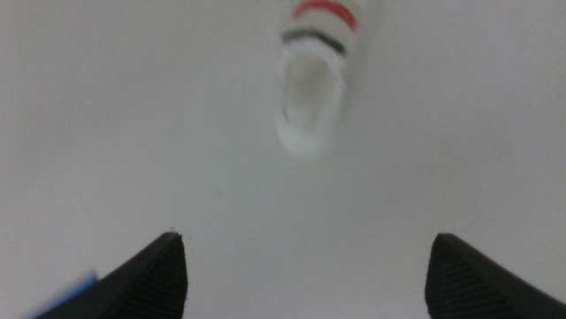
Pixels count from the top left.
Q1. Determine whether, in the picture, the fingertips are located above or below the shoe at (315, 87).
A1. below

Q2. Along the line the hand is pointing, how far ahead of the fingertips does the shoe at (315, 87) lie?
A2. 18.0 cm

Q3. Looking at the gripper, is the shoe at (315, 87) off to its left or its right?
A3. right

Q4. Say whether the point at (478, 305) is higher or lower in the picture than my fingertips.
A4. lower

